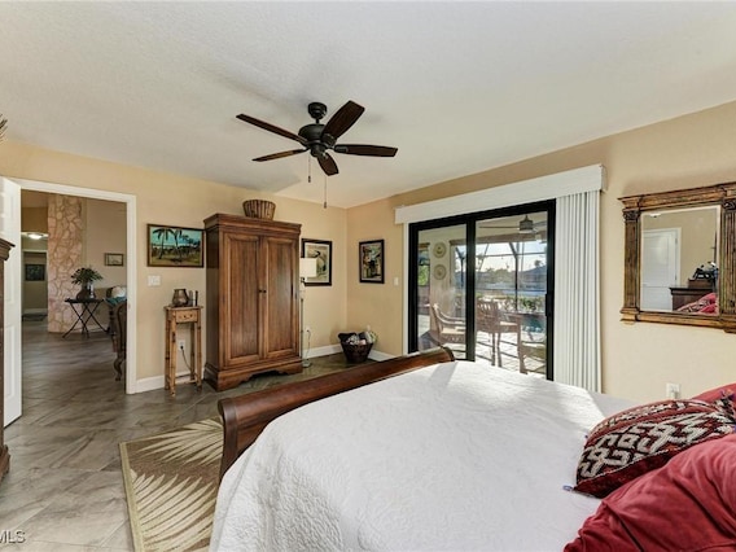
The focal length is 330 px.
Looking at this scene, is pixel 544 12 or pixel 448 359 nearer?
pixel 544 12

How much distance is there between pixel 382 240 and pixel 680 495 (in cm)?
444

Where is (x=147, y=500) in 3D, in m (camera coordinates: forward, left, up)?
(1.78, 1.25, -1.26)

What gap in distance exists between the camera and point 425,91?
86.1 inches

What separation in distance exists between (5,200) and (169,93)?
6.10ft

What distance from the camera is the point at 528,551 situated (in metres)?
0.74

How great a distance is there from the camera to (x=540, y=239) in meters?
3.49

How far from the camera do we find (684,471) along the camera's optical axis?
721 mm

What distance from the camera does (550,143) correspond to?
3108 mm

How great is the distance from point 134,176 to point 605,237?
4687mm

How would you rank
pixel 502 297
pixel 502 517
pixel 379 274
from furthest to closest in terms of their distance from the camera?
pixel 379 274
pixel 502 297
pixel 502 517

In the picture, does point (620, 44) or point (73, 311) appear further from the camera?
point (73, 311)

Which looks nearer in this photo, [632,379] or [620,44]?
[620,44]

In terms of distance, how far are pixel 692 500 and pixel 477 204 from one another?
3412 millimetres

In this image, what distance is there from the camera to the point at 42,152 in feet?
9.53

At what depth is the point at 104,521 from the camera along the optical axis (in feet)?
5.33

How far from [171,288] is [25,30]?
2677 mm

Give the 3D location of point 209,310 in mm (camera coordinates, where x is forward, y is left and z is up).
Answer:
(3888, 1938, -414)

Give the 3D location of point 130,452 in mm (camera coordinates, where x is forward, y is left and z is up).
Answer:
(2238, 1690, -1251)

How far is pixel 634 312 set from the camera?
2.82m

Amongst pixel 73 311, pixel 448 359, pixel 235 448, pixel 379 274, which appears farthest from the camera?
pixel 73 311

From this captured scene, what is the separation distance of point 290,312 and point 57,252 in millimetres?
6076

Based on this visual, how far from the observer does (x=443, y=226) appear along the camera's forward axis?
428cm
